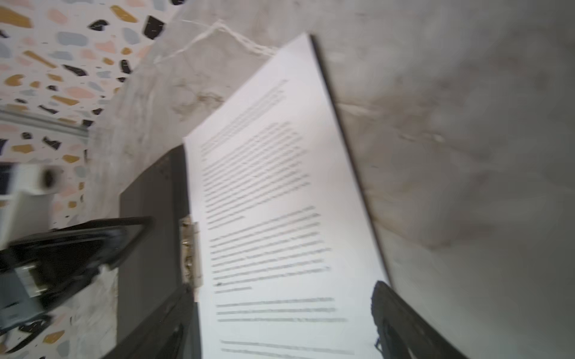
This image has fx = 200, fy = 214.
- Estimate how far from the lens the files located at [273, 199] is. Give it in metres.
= 0.191
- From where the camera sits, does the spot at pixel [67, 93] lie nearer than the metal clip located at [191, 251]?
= no
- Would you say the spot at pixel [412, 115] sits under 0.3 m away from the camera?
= yes
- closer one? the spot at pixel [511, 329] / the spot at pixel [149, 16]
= spot at pixel [511, 329]
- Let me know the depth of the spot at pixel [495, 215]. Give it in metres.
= 0.106
